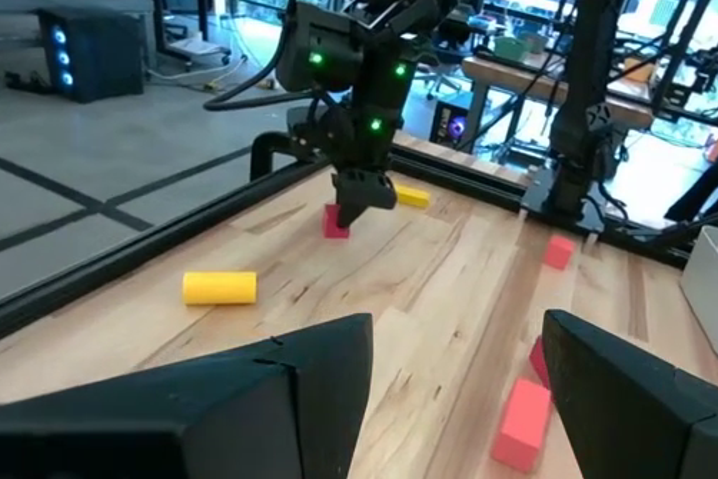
Input: How do I reposition the tool tip sideways and up or down so it's aimed at the orange block @ (522, 425)?
Output: 7.0 centimetres to the right and 18.5 centimetres down.
Input: In the left-right direction, how far is the yellow block @ (208, 288) from the fingers?
Output: 19.6 centimetres to the left.
Input: How much further along its pointing direction must the tool tip go to reach the level of the yellow block @ (208, 288)?
Output: 27.9 centimetres.
Input: how much further forward from the jaw tips to the orange block @ (522, 425)
Output: 18.4 centimetres.
